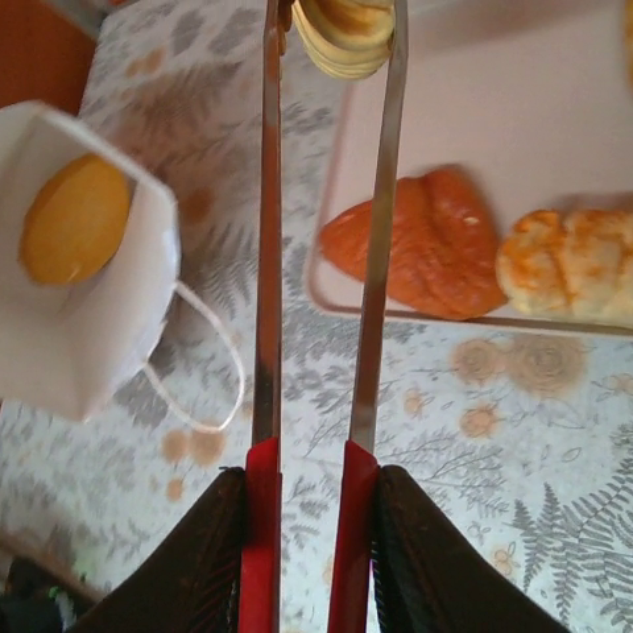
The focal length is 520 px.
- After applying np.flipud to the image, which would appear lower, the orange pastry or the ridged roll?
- The ridged roll
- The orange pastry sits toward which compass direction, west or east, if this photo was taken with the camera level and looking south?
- West
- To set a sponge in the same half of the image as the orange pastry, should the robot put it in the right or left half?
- Right
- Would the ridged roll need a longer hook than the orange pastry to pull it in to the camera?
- No
